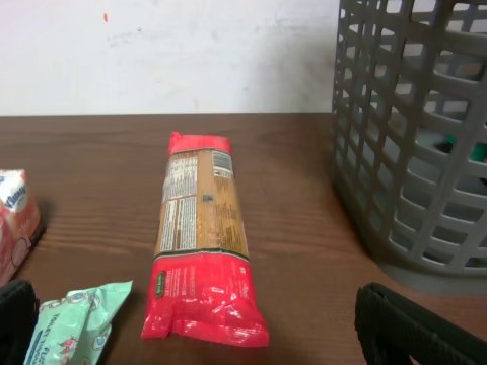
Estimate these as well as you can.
Prompt: Sideways adjustment for the red pasta package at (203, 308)?
Response: Right by 0.007 m

Prompt: Depth estimate for the red pasta package, please.
A. 0.244 m
B. 0.372 m
Response: A.

Prompt: how far is the mint packet in front of gripper along the direction its pointing
A. 0.083 m
B. 0.119 m
Response: A.

Prompt: Estimate how far the mint packet sits to the left or right of the gripper tips.
A. left by 0.079 m
B. right by 0.079 m
Response: A.

